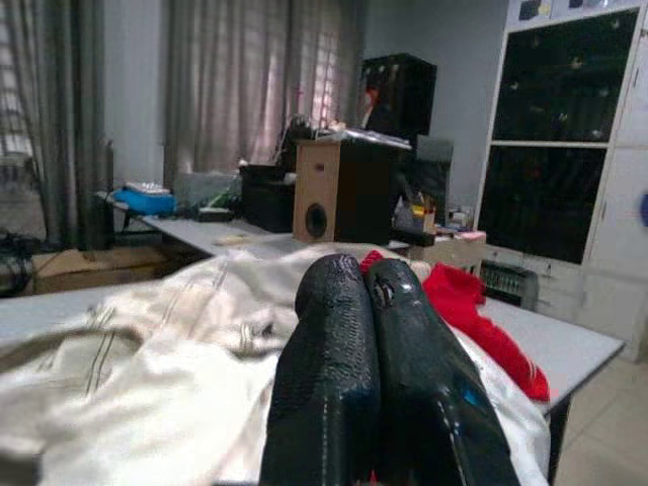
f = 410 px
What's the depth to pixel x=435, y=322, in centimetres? That's 7.2 cm.
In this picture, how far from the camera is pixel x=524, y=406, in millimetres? About 484 mm from the camera.
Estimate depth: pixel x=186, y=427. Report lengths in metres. Estimated at 0.297 m.
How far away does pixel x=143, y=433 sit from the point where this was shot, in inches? That's 11.5 in.
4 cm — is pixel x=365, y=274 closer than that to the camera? Nope.
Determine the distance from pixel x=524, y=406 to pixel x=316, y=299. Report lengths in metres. About 0.503 m.
